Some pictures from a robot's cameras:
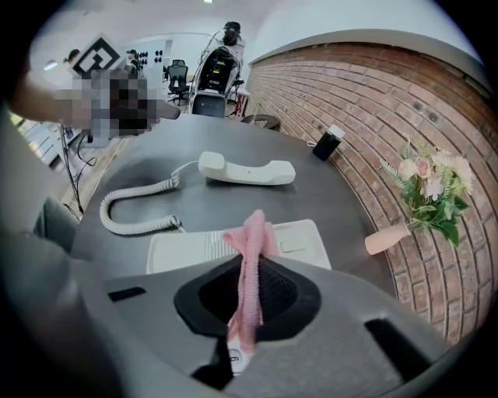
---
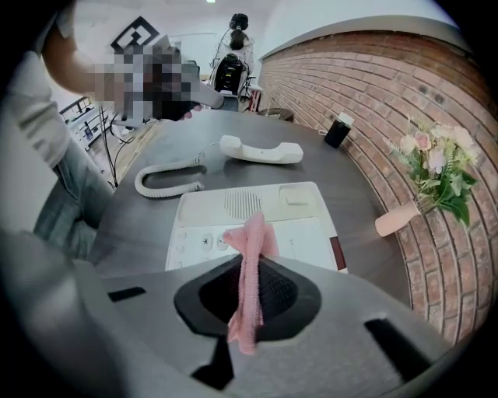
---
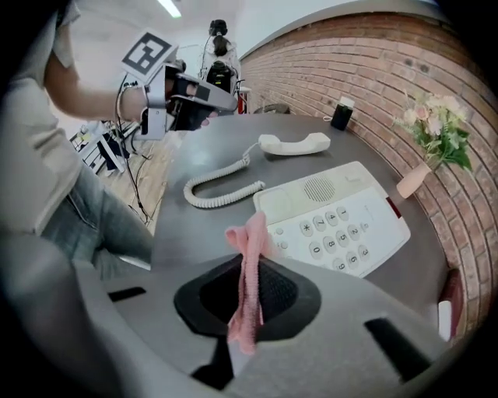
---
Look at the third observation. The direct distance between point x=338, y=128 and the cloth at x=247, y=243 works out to 67.8 cm.
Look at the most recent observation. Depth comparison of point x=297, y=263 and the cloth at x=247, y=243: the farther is the cloth at x=247, y=243.
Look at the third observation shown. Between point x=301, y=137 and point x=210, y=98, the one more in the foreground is point x=210, y=98.
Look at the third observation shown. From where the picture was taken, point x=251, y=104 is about 226.3 cm away.
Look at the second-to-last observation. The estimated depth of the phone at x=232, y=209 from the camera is 14.9 cm.
